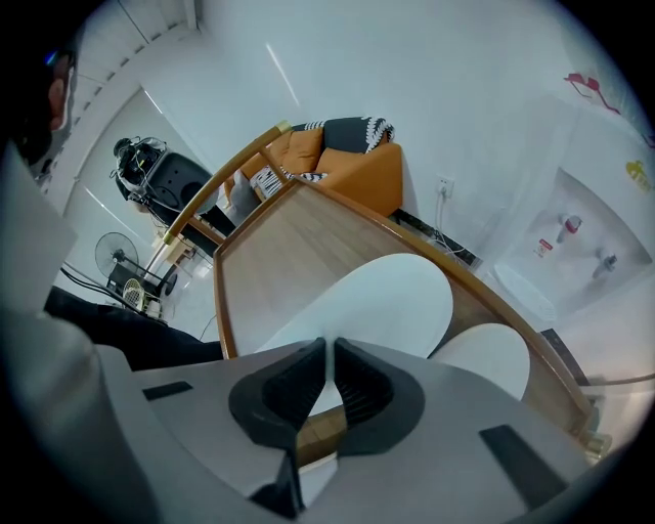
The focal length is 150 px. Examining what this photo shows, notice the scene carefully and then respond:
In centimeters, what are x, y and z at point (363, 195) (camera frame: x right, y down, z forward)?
(15.7, -31.4, 67.4)

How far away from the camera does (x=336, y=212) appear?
9.67 inches

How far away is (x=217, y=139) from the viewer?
4.723 feet

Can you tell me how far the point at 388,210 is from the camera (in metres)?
0.841

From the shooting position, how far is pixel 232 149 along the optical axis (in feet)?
5.318

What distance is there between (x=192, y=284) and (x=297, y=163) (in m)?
2.459

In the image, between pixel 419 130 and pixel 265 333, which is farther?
pixel 419 130

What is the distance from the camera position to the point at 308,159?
0.930 m

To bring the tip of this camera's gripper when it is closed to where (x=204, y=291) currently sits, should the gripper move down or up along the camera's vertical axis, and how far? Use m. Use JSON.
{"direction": "down", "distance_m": 0.320}

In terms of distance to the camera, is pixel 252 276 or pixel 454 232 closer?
pixel 252 276

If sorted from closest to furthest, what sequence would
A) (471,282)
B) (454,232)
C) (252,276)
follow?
1. (471,282)
2. (252,276)
3. (454,232)

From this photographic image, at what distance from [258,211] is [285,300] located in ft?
0.864

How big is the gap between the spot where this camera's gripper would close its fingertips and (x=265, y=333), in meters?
0.126

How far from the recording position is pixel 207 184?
0.266m

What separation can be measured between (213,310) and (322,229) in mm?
1873

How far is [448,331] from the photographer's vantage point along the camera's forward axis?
112 mm

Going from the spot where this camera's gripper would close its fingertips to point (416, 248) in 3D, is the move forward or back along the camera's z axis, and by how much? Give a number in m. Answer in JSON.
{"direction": "forward", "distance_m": 0.050}

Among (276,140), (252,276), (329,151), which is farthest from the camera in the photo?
(276,140)

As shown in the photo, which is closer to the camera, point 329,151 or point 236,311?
point 236,311

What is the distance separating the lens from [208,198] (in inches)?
11.12

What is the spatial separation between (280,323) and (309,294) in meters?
0.055

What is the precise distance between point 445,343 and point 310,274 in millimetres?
171

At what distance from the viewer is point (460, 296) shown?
12.2cm

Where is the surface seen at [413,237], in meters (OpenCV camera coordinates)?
(0.094, -0.029, 0.159)

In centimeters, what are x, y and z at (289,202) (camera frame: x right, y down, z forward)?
(-9.3, -13.9, 32.9)

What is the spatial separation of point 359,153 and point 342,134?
192mm

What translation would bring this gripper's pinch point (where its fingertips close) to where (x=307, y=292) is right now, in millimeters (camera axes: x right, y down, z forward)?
(-22, -16, 90)
